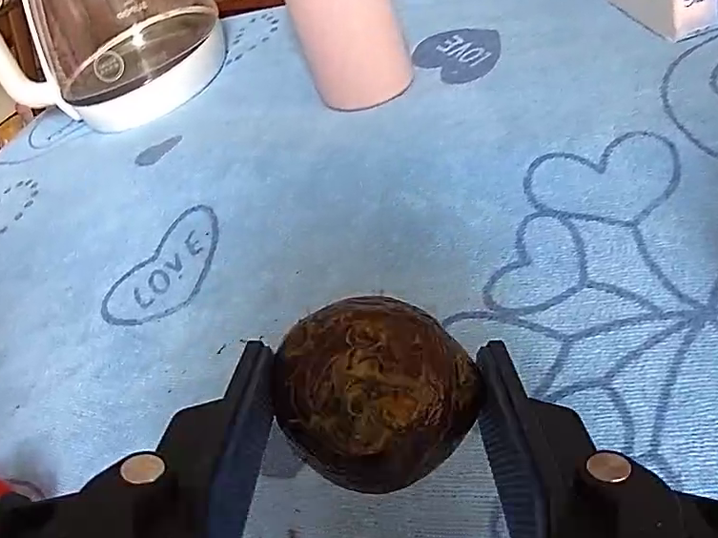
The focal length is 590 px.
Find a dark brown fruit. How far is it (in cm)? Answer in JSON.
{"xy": [374, 398], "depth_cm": 10.1}
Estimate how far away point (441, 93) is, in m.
0.347
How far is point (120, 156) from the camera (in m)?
0.393
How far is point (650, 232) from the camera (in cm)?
22.3
